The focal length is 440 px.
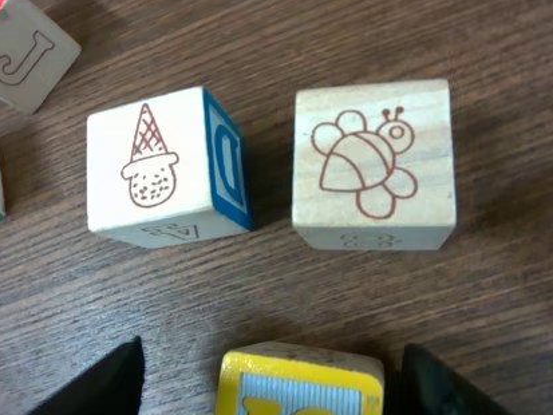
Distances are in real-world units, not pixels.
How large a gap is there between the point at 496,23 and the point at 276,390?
0.11 metres

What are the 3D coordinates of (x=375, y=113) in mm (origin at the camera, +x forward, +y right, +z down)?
(88, 20, -19)

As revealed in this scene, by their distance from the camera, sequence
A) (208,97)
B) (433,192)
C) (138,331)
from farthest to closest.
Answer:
(138,331) → (208,97) → (433,192)

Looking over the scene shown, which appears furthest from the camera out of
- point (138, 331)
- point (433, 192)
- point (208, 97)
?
point (138, 331)

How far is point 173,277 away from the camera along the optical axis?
12.6 cm

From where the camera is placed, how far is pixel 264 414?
78mm

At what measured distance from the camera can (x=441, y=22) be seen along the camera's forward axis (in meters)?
0.12

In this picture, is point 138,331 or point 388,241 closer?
point 388,241

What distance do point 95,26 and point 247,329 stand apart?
0.406ft

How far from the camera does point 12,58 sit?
13.9 cm

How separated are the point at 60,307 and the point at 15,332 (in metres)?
0.02

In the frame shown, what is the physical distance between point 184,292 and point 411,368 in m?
0.07

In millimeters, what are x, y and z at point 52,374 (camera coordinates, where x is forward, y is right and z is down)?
(128, -67, 50)

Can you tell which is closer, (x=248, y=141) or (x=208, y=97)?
(x=208, y=97)

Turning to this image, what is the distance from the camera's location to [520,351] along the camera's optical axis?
100 mm

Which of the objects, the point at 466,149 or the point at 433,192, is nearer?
the point at 433,192

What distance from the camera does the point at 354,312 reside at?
0.365ft

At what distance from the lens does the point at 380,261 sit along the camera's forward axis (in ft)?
0.37

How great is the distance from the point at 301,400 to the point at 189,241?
0.196 ft

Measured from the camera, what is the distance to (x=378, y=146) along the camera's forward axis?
0.09 metres

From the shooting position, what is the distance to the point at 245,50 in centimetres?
14.0

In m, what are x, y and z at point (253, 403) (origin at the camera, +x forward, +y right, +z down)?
(0.079, -0.004, 0.036)

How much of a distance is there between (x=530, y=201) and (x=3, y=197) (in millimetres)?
163
